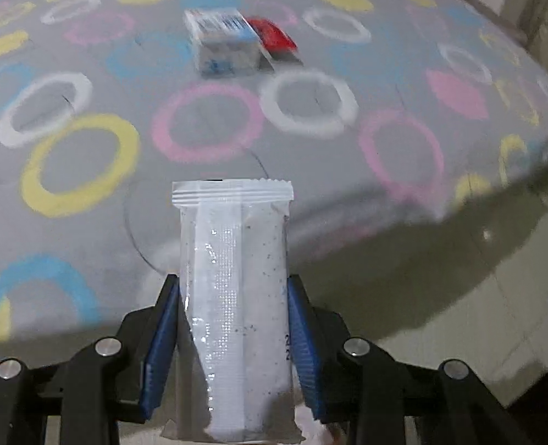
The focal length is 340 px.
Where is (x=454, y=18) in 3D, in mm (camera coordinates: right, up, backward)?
(422, 438, -576)

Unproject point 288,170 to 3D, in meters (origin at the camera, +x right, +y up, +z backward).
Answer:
(0.012, 0.040, -0.256)

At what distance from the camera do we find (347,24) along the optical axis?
445 mm

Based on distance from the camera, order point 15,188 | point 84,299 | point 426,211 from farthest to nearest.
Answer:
1. point 426,211
2. point 15,188
3. point 84,299

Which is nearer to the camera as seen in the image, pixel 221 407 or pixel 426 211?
pixel 221 407

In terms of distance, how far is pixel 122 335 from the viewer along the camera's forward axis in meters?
0.08

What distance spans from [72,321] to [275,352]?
0.15 m

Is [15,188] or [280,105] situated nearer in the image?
[15,188]

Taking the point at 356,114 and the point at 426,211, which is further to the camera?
the point at 356,114

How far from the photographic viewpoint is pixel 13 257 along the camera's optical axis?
0.600ft

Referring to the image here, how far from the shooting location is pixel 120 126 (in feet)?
0.85

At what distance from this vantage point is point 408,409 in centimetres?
6.8

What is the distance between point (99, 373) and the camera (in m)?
0.06

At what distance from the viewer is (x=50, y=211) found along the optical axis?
20.6 cm

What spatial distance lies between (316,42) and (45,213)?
0.37 meters

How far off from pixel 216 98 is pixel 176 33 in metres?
0.15

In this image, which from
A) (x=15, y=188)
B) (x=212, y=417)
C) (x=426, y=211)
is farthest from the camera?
(x=426, y=211)

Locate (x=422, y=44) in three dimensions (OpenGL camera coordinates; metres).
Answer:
(0.248, 0.277, -0.450)

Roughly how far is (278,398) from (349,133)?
0.24 meters

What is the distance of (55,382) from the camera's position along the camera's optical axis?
0.06 metres

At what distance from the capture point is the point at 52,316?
0.18 meters

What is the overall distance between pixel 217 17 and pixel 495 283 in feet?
2.95

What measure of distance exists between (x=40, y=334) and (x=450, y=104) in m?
0.47
